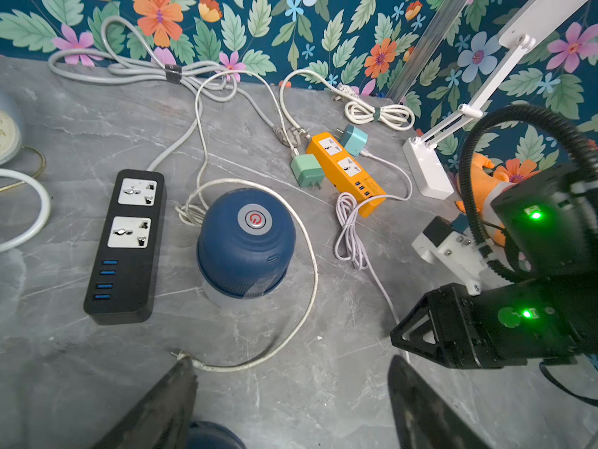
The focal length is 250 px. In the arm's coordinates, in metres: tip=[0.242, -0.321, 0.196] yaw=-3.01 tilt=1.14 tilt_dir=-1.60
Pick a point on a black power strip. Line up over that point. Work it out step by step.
Black power strip: pixel (125, 244)
Spot straight below the gripper: (232, 404)
Offset right in the picture ≈ -0.126 m
Offset up in the picture ≈ 0.120 m
Picture right, in the arm's axes = (cos(yaw), sin(yaw)) = (cos(-3.01), sin(-3.01)) = (-0.991, -0.131)
Picture up, in the arm's axes = (-sin(yaw), cos(yaw)) = (0.131, -0.991)
Move = offset right · picture right + offset up · picture up = -0.126 · (-0.991, -0.131) + 0.120 · (0.131, -0.991) = (0.141, -0.102) m
Target = tip + move = (0.242, -0.321) + (0.141, -0.102) = (0.383, -0.423) m
Length of the move = √(0.141² + (-0.102)²) = 0.174 m
Lined up before the move (within 0.02 m)? 0.174 ≥ 0.02, so no
